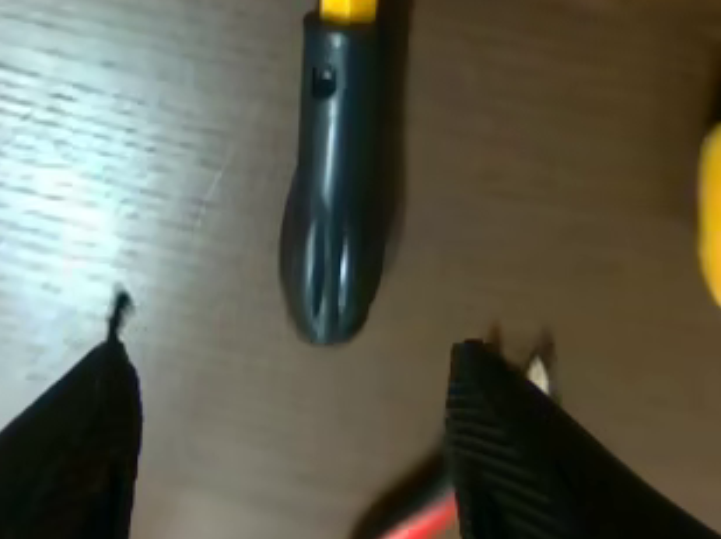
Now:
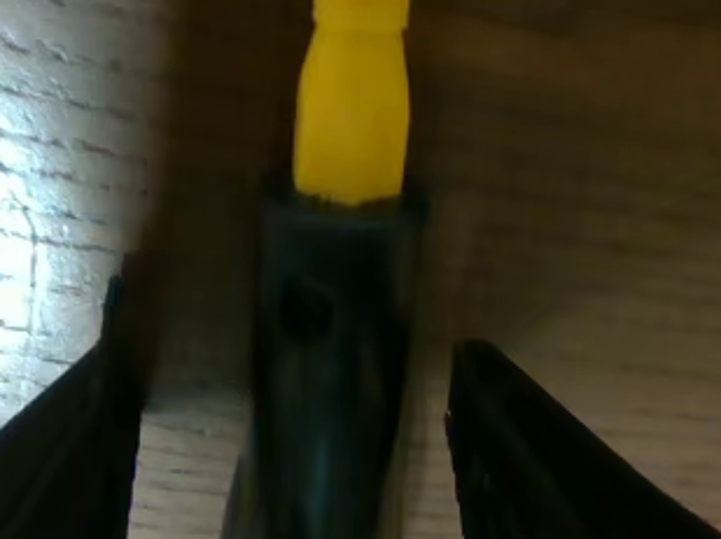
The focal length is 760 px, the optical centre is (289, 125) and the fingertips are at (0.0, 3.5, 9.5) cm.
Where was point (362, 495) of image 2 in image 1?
[361, 191]
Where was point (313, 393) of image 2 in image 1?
[326, 124]
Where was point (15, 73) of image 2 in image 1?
out of view
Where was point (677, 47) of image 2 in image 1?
out of view
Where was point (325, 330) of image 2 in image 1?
[333, 88]
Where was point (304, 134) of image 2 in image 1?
out of view
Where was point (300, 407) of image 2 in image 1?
[320, 133]
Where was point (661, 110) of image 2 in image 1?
out of view
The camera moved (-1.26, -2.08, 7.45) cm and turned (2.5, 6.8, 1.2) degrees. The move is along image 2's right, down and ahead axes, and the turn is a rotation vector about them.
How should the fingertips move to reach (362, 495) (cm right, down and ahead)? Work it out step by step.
Same point in image 1: (361, 191)
Lens distortion: small
Without the rotation = (361, 191) rotated by (-2.5, -6.8, -1.2) degrees = (272, 224)
Shift in y = 224 - 495 = -271 px
Pixels from centre = 224 - 125 = 99 px
Depth = (focal length * move down - pixels from centre * move ahead) / shift = (760 * (-2.08) - 99 * 7.45) / (-271) = (-1580.8 - 737.55) / (-271) = -2318.35 / (-271) = 8.6 cm
Right of the camera = (x - centre x) * depth / focal length = (362 - 289) * 8.6 / 760 = 0.8 cm
Down from the camera = (y - centre y) * depth / focal length = (495 - 125) * 8.6 / 760 = 4.2 cm
Offset = (right, down, depth) - fingertips = (0.8, 4.2, 8.6) - (0.0, 3.5, 9.5) = (0.8, 0.7, -0.9) cm
Is that point where the fingertips would close? yes
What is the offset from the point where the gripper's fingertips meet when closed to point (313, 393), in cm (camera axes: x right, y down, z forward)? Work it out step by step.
Same point in image 1: (326, 124)
Lens distortion: small
Without the rotation = (326, 124) rotated by (-2.5, -6.8, -1.2) degrees = (236, 157)
Shift in y = 157 - 393 = -236 px
Pixels from centre = 157 - 125 = 32 px
Depth = (focal length * move down - pixels from centre * move ahead) / shift = (760 * (-2.08) - 32 * 7.45) / (-236) = (-1580.8 - 238.4) / (-236) = -1819.2 / (-236) = 7.7 cm
Right of the camera = (x - centre x) * depth / focal length = (313 - 289) * 7.7 / 760 = 0.2 cm
Down from the camera = (y - centre y) * depth / focal length = (393 - 125) * 7.7 / 760 = 2.7 cm
Offset = (right, down, depth) - fingertips = (0.2, 2.7, 7.7) - (0.0, 3.5, 9.5) = (0.2, -0.8, -1.8) cm
Is that point where the fingertips would close? maybe
